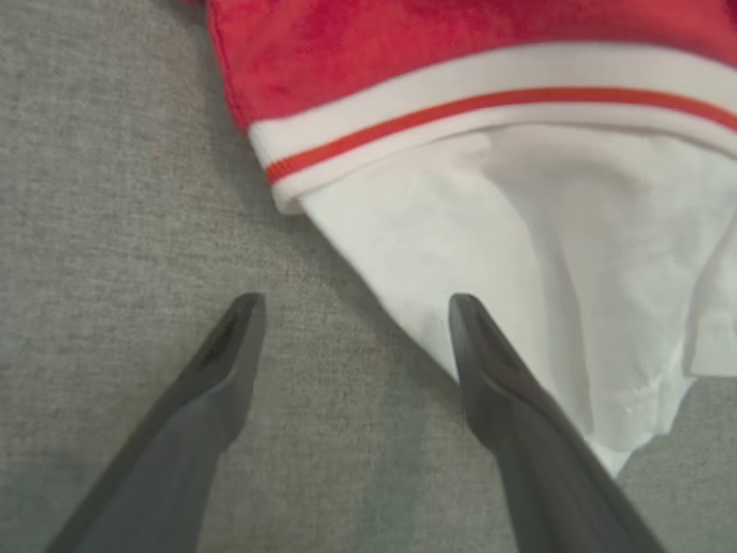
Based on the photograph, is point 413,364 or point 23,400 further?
point 413,364

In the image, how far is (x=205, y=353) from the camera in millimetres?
85

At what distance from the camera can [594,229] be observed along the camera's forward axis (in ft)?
0.369

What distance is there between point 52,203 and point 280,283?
49 mm

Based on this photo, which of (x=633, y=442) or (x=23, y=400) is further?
(x=633, y=442)

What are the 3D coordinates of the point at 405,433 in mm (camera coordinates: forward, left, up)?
(113, -9, -39)

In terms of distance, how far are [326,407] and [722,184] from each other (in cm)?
10.5

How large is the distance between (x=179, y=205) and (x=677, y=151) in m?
0.111

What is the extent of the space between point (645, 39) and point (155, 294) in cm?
11.9

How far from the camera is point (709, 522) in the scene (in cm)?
16.3

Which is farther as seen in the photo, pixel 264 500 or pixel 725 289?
pixel 725 289

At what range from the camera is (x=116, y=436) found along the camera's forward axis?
0.286ft

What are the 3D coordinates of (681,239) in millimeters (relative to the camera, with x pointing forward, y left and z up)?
(107, -71, 8)

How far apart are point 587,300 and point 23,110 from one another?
0.443ft

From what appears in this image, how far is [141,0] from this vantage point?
0.105m

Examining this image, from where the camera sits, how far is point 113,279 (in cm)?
9.1

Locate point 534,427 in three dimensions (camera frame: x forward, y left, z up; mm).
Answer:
(73, -26, -24)

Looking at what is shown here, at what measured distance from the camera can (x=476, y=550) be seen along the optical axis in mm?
120

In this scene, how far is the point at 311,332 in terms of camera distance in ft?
0.350

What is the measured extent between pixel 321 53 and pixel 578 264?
0.080 metres

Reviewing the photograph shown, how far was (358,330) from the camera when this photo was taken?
11.2 centimetres
